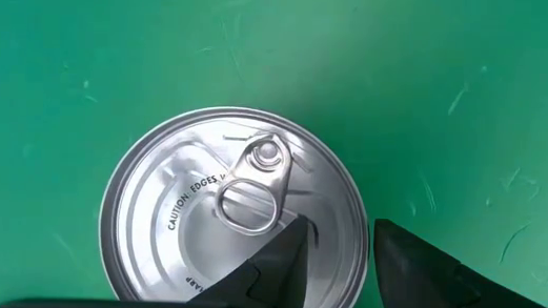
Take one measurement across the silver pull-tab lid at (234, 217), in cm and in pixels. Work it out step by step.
Actual span ≈ 9.4 cm
Edge pixels: (110, 179), (366, 259)
Span in pixels = √((366 - 110)² + (259 - 179)²) = 268 px
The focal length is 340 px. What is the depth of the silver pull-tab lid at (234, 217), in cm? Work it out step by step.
Depth = focal length × actual span / span in pixels = 340 × 9.4 / 268 = 11.9 cm
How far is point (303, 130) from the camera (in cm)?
11.6
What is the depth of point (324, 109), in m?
0.132
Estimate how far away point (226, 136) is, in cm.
11.7
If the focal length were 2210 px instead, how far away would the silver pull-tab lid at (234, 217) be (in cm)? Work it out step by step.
Depth = focal length × actual span / span in pixels = 2210 × 9.4 / 268 = 77.5 cm
